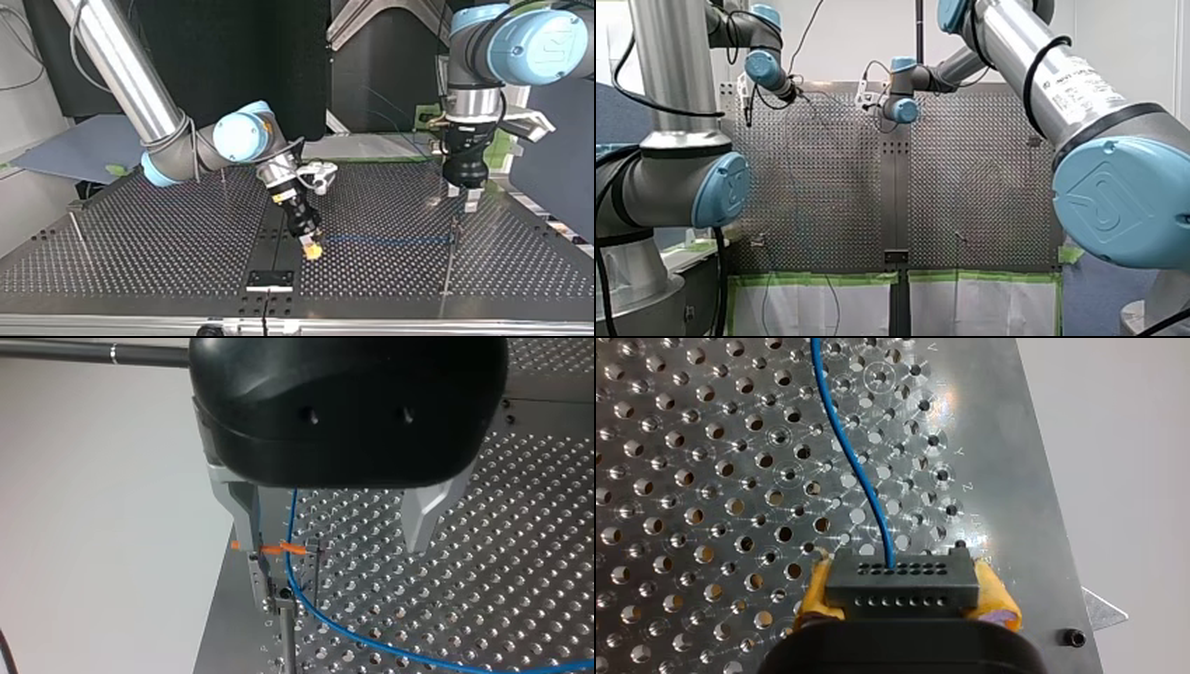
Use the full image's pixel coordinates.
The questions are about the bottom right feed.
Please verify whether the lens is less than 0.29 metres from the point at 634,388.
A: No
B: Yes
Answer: B: Yes
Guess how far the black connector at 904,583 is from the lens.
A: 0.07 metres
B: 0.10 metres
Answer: B: 0.10 metres
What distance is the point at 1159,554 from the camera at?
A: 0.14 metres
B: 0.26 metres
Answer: B: 0.26 metres
